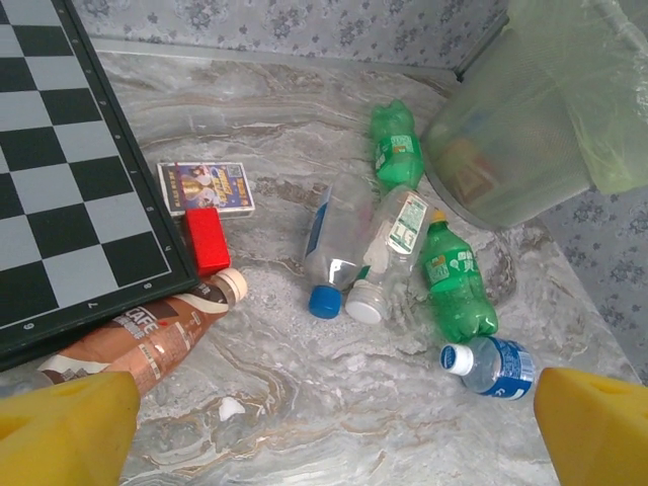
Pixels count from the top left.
Compute the norm of the vector from the checkerboard at x=71, y=162 to the brownish-orange bottle at x=152, y=339. Measure in inches. Just the number.
6.7
Is the checkerboard at x=71, y=162 nearer to the point the photo was taken from than the brownish-orange bottle at x=152, y=339?
no
Give me the direct distance from pixel x=79, y=48 to pixel x=27, y=366. Measure in inches. Just the number.
11.7
Say how far pixel x=473, y=456 is from pixel x=592, y=52. Measure in inches. Just the number.
16.3
How much further away from here is pixel x=379, y=89 than pixel x=473, y=456, in inches? Just the number.
8.8
Camera-to-pixel x=297, y=318 range, in inches? Just the number.
15.7
